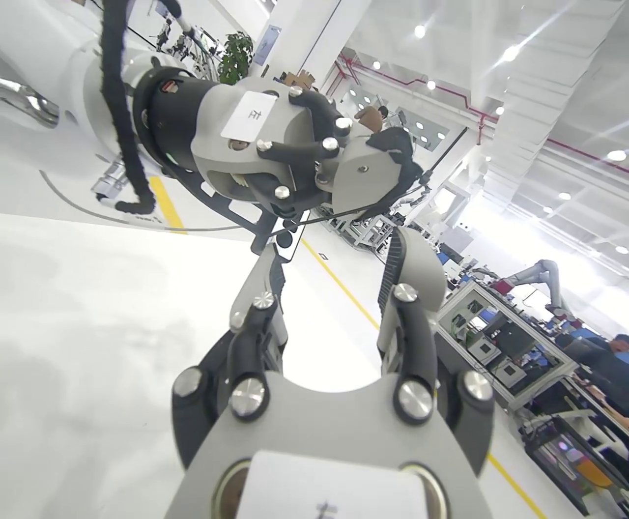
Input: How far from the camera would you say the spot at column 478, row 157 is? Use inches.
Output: 230
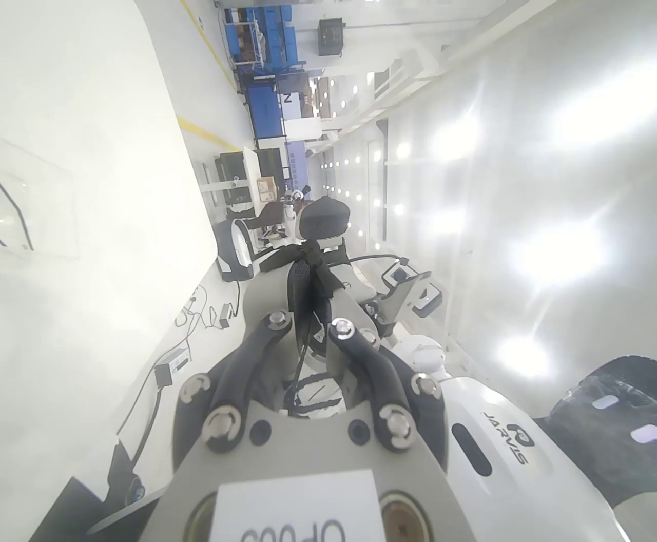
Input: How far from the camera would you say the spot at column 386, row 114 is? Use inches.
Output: 228
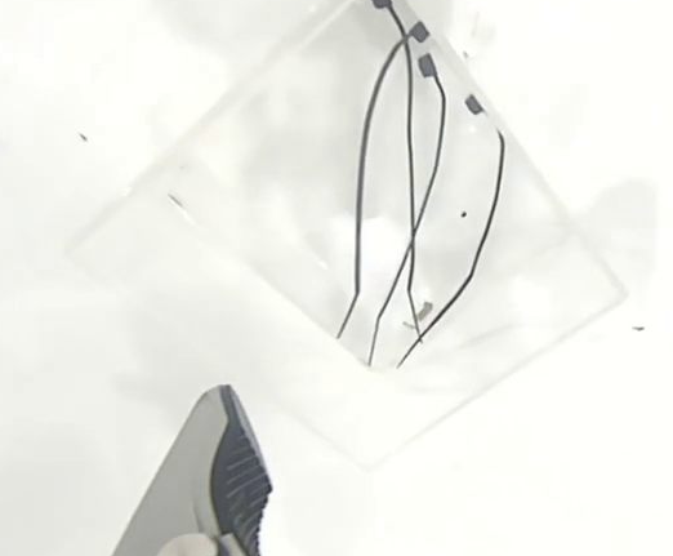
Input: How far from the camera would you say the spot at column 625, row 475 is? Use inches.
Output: 8
